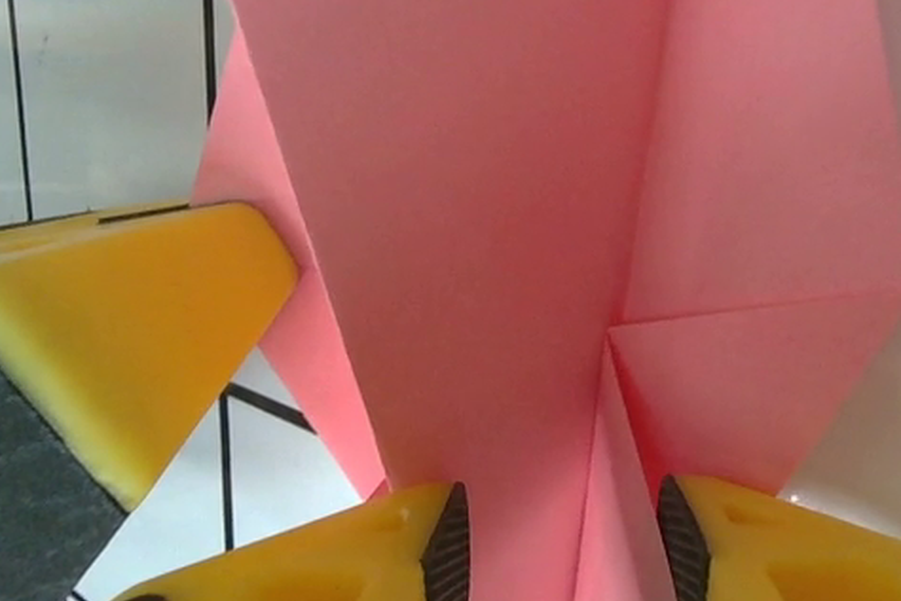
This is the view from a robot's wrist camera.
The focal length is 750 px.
Give the distance from the end effector fingertips to the paper seen at (558, 19). (Unit: cm)
6.0
